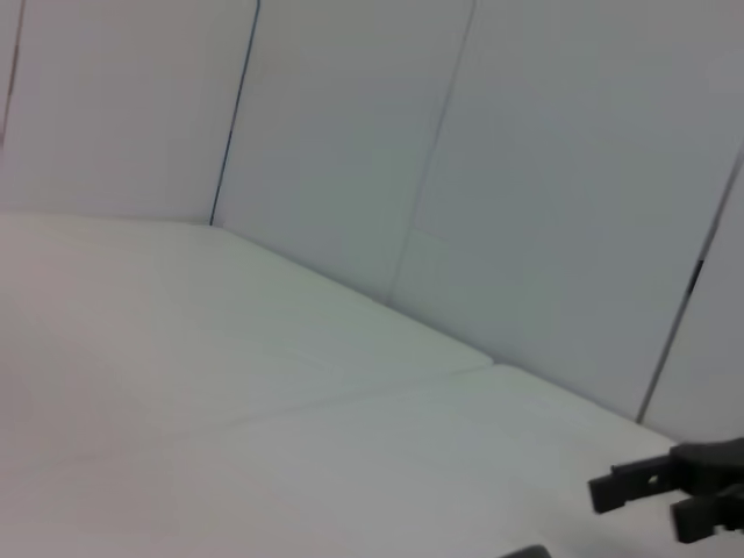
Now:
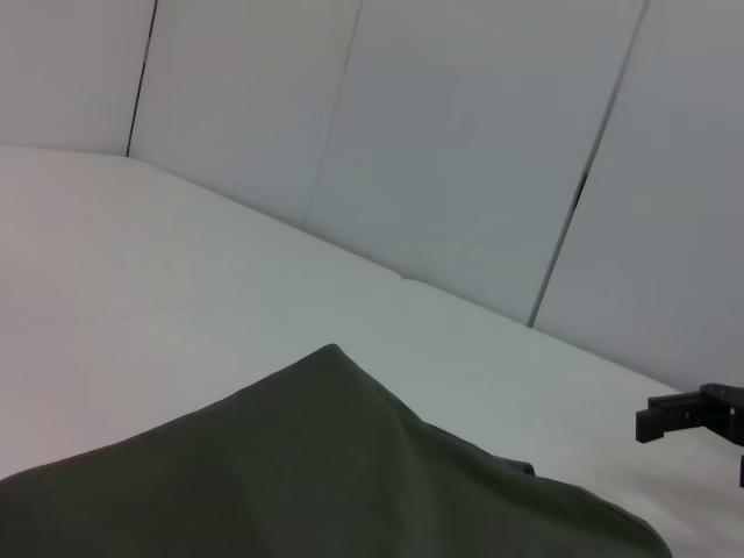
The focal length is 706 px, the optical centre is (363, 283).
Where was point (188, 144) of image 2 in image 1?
[272, 214]
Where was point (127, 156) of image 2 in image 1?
[211, 224]
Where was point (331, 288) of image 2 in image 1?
[426, 379]
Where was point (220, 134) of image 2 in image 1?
[304, 204]
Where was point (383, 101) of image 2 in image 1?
[475, 176]
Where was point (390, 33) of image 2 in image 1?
[484, 107]
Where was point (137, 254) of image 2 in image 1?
[230, 344]
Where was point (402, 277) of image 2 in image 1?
[494, 359]
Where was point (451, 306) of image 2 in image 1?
[552, 397]
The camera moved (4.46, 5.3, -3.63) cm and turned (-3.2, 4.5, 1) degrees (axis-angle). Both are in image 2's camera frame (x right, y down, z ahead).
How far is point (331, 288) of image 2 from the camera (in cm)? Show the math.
Same point in image 1: (426, 379)
Lens distortion: small
Corrected for the turn = (426, 379) rotated by (3.2, -4.5, -1) degrees = (371, 338)
Disparity in y = 338 − 288 = 50 px
Pixels from centre = 338 − 283 = 55 px
Depth = (focal length × move down − pixels from centre × move ahead) ÷ disparity = (706 × 5.3 − 55 × (-3.63)) ÷ 50 = (3741.8 − (-199.65)) ÷ 50 = 3941.45 ÷ 50 = 78.8 cm
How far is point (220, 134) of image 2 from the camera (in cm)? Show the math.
Same point in image 1: (304, 204)
Lens distortion: small
Corrected for the turn = (304, 204) rotated by (3.2, -4.5, -1) degrees = (245, 164)
Disparity in y = 164 − 134 = 30 px
Pixels from centre = 164 − 283 = -119 px
Depth = (focal length × move down − pixels from centre × move ahead) ÷ disparity = (706 × 5.3 − (-119) × (-3.63)) ÷ 30 = (3741.8 − 431.97) ÷ 30 = 3309.83 ÷ 30 = 110.3 cm
